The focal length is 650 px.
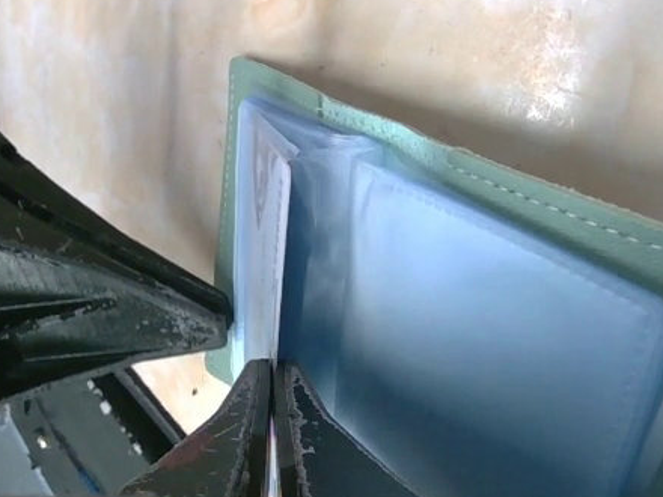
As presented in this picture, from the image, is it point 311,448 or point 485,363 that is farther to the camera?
point 485,363

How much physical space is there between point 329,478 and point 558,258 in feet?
0.189

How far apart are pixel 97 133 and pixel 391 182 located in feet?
0.576

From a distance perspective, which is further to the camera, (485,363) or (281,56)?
(281,56)

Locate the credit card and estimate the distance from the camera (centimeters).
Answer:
[262, 219], 17.0 centimeters

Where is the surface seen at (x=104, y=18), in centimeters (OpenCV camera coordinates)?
(-8.8, -8.8, 25.0)

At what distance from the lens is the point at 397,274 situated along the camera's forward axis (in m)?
0.142

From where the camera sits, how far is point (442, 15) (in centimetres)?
13.6

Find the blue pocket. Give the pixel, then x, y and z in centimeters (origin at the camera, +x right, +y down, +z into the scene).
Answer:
(498, 338), at (3.1, 1.7, 12.4)

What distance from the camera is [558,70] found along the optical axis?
0.391 feet

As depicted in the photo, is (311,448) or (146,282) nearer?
(311,448)

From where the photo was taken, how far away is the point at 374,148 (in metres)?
0.145

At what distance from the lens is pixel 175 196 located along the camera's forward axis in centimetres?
22.9

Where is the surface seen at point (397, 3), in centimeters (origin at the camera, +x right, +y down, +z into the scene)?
(1.4, -5.2, 14.4)

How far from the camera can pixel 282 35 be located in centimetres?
17.4

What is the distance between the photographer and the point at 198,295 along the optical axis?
0.639 feet

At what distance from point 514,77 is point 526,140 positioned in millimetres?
12

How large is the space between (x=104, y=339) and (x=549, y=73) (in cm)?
14.4

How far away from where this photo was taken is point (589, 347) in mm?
111
